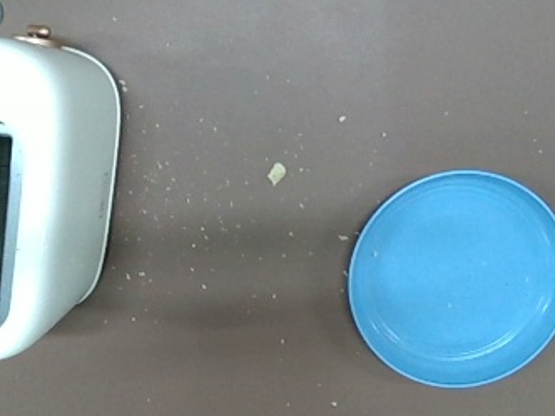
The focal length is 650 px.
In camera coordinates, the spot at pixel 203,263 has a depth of 59.3 cm.
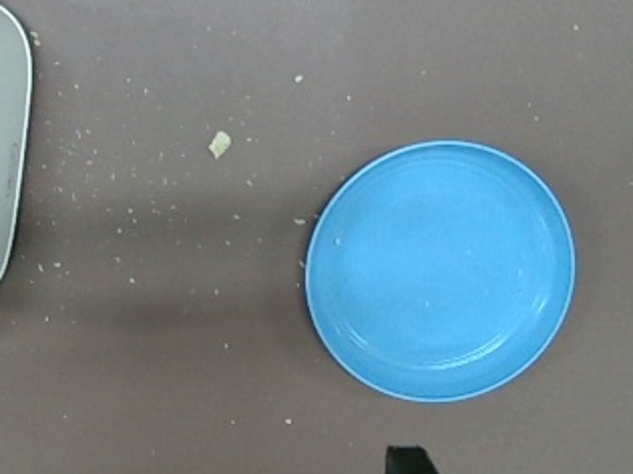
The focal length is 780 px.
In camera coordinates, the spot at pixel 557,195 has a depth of 61.4 cm.
